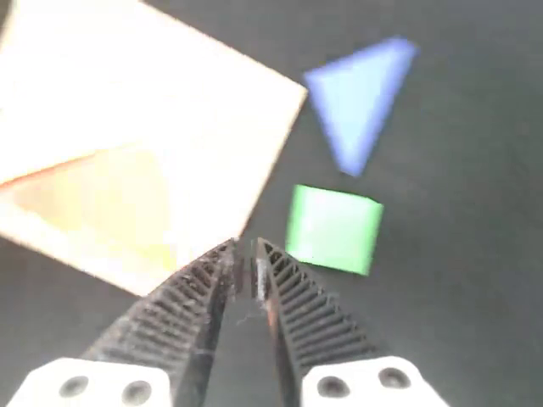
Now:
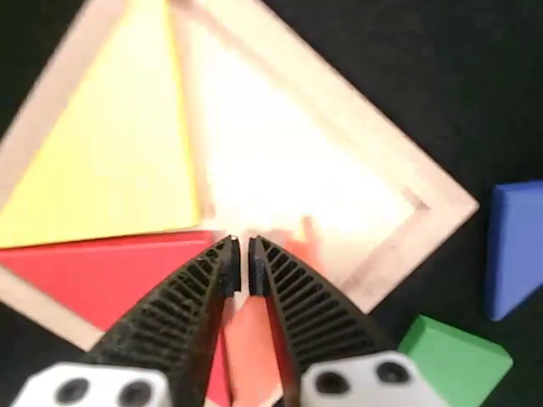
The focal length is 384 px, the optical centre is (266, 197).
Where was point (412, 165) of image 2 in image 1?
[250, 72]
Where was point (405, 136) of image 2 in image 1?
[243, 58]
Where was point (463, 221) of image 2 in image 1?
[303, 107]
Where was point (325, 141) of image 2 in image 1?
[191, 71]
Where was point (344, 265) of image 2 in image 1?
[231, 157]
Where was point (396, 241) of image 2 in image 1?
[258, 128]
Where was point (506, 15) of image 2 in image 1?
out of view
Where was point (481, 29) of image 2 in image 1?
out of view
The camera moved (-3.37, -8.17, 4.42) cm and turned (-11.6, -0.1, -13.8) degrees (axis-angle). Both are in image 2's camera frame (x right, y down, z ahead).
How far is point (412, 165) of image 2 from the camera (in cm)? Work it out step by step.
In image 1: (250, 72)
Lens distortion: small
With the camera's turn undone = (250, 72) rotated by (11.6, 0.1, 13.8) degrees = (292, -21)
Shift in y = -21 - 165 = -186 px
Pixels from centre = -21 - 197 = -218 px
Depth = (focal length * move down - pixels from centre * move ahead) / shift = (384 * (-8.17) - (-218) * 4.42) / (-186) = (-3137.28 - (-963.56)) / (-186) = -2173.72 / (-186) = 11.7 cm
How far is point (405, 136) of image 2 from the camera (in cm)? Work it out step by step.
In image 1: (243, 58)
Lens distortion: small
With the camera's turn undone = (243, 58) rotated by (11.6, 0.1, 13.8) degrees = (289, -39)
Shift in y = -39 - 136 = -175 px
Pixels from centre = -39 - 197 = -236 px
Depth = (focal length * move down - pixels from centre * move ahead) / shift = (384 * (-8.17) - (-236) * 4.42) / (-175) = (-3137.28 - (-1043.12)) / (-175) = -2094.16 / (-175) = 12.0 cm
